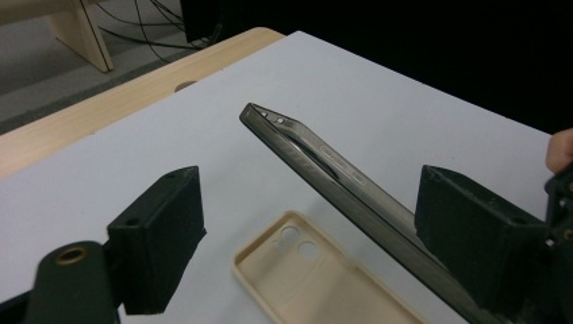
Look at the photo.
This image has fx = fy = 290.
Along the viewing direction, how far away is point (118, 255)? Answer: It's 0.065 metres away.
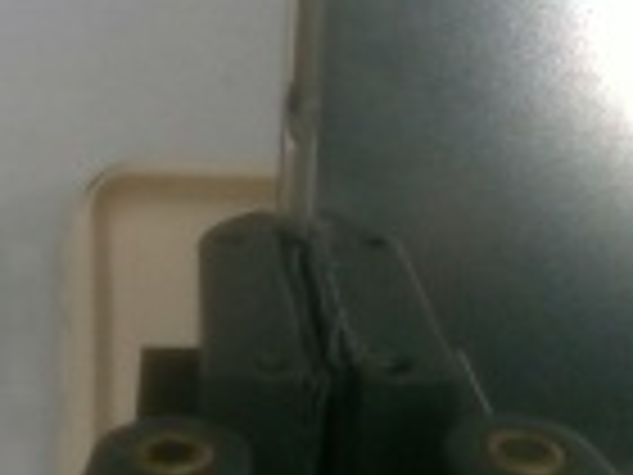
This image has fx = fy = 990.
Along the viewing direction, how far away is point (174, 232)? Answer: It's 0.206 metres away.
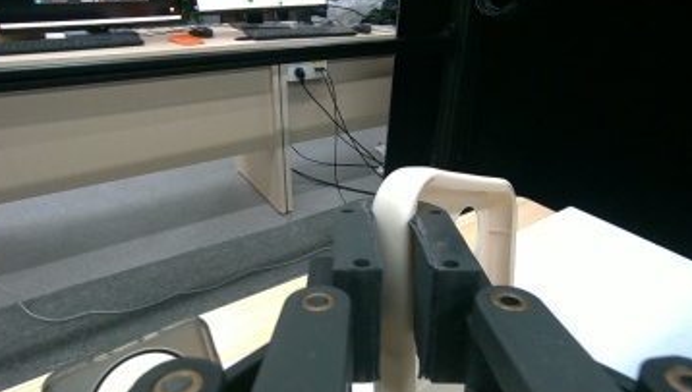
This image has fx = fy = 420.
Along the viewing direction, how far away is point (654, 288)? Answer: It's 0.478 metres away.
